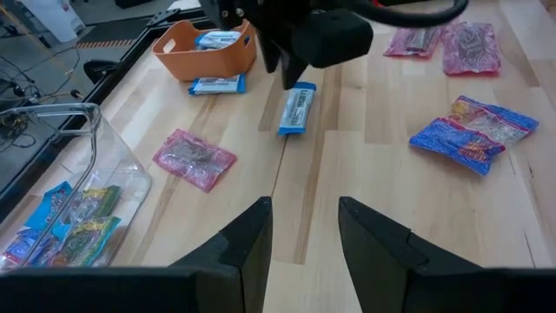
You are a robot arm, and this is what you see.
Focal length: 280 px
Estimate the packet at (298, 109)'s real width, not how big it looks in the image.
~3.1 cm

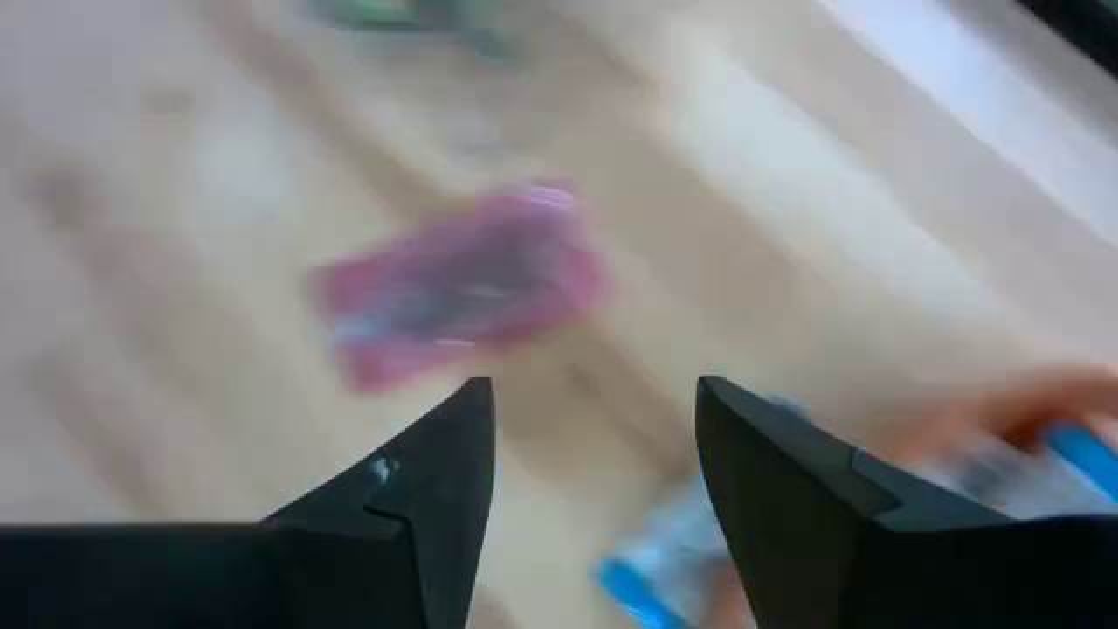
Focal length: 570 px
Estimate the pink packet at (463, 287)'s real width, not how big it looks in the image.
~5.7 cm

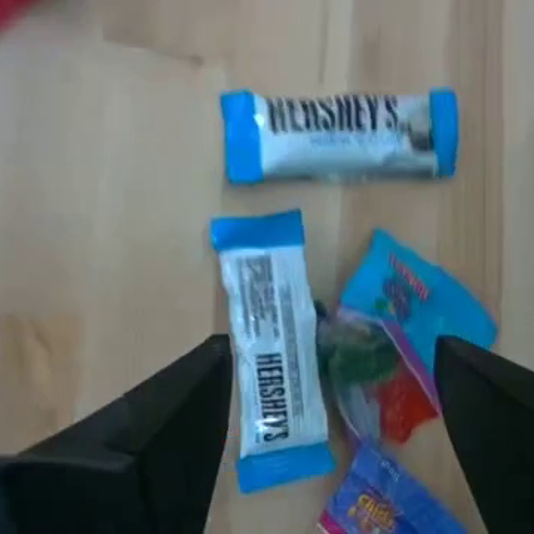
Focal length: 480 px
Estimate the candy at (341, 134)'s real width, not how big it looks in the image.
~2.9 cm

